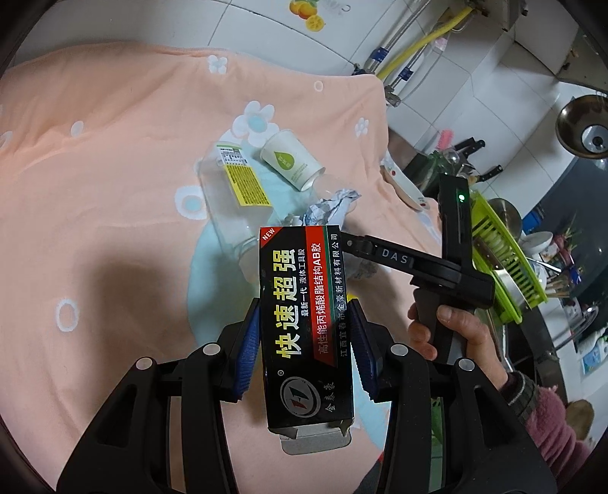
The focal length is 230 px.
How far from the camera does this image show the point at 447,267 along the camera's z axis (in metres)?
0.15

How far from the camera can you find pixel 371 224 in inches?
15.72

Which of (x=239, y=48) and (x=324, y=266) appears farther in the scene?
(x=239, y=48)

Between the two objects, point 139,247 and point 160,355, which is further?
point 139,247

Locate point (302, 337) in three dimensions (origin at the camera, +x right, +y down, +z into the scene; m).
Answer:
(-0.002, 0.043, 0.104)

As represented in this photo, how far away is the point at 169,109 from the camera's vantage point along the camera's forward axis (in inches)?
9.73

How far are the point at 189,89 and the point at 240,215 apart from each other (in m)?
0.23

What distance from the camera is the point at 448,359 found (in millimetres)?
158

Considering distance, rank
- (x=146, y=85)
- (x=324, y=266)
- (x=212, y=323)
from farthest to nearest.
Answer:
(x=146, y=85) > (x=212, y=323) > (x=324, y=266)

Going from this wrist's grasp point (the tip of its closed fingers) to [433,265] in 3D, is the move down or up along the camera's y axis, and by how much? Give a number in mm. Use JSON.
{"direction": "up", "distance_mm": 20}

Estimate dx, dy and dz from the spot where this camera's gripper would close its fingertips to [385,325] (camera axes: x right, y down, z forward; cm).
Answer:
(9.8, 6.4, 13.4)

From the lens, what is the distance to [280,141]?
313 millimetres

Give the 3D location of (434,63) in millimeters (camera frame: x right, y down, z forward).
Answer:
(420, -595, 505)

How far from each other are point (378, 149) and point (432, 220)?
265mm

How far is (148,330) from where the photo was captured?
135 mm

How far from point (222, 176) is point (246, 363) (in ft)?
0.59

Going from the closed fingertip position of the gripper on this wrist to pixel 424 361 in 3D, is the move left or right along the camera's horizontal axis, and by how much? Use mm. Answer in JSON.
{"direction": "right", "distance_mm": 42}

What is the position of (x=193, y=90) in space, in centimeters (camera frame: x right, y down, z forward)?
(-16.1, -22.3, 25.5)

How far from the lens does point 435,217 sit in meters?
0.64

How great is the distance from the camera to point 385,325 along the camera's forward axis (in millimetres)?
264

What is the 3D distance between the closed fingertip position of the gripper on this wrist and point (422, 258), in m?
0.09

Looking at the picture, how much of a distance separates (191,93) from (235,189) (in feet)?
0.67

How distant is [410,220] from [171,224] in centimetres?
48.4

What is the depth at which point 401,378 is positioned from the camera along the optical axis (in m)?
0.06

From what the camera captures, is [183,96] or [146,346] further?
[183,96]

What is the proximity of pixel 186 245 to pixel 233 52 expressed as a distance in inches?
12.33

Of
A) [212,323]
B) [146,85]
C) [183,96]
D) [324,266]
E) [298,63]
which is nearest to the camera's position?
[324,266]
